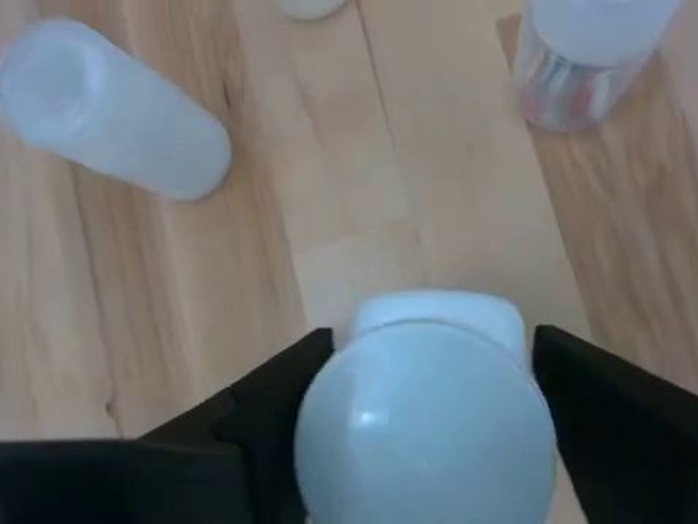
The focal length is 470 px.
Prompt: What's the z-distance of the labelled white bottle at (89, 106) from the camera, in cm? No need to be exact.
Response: 11 cm.

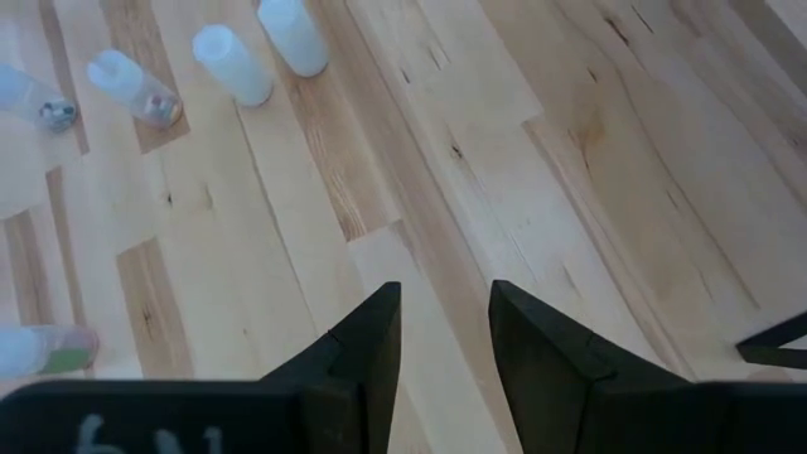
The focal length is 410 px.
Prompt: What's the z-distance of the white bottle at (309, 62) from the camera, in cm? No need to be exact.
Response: 32 cm.

